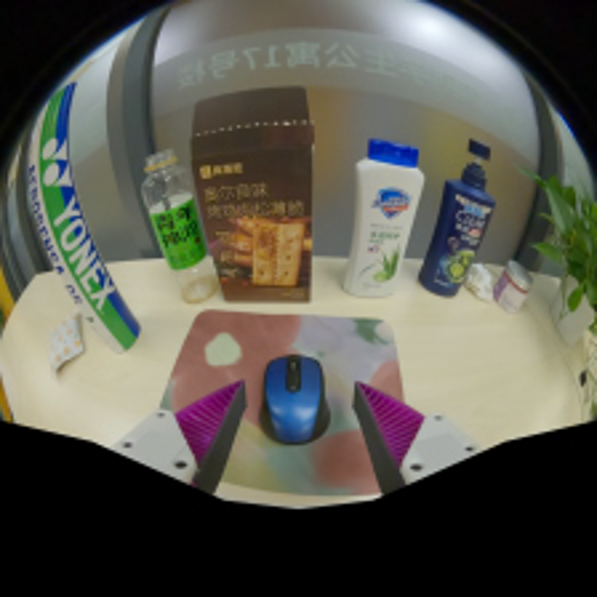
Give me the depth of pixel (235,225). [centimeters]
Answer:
approx. 23.1 centimeters
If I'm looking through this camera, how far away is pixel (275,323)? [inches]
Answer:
approx. 11.2 inches
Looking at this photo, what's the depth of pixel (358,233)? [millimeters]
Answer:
approx. 256 millimeters
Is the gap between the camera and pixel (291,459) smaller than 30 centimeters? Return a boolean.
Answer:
true
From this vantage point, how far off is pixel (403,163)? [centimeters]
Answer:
approx. 19.1 centimeters
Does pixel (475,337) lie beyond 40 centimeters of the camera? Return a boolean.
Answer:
false
